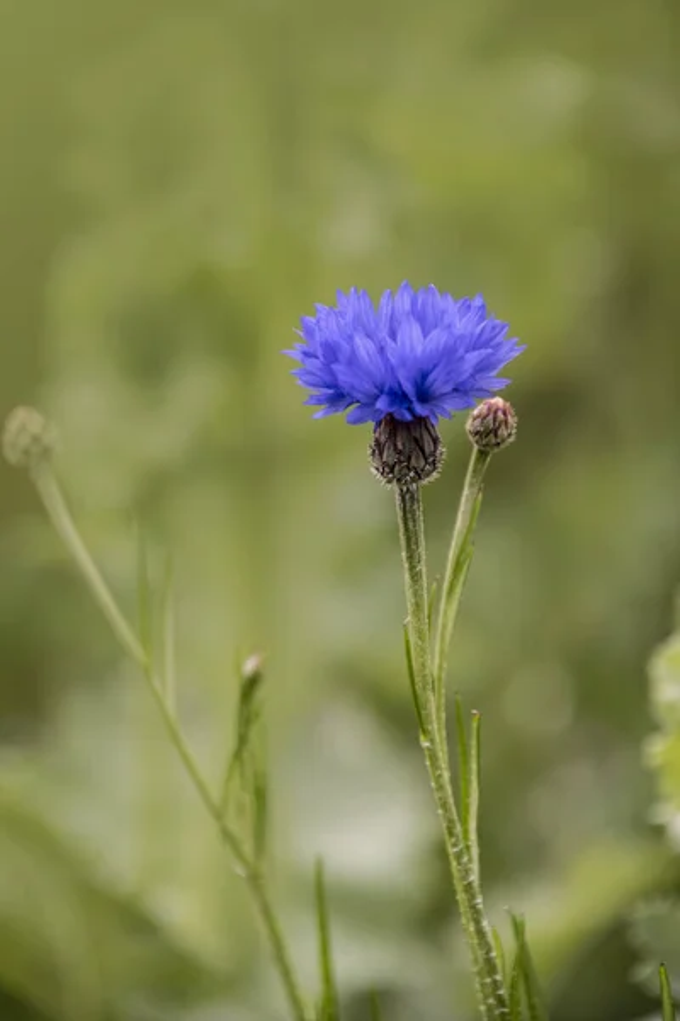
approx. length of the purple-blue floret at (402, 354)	3.8 cm.
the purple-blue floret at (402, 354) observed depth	28.9 cm.
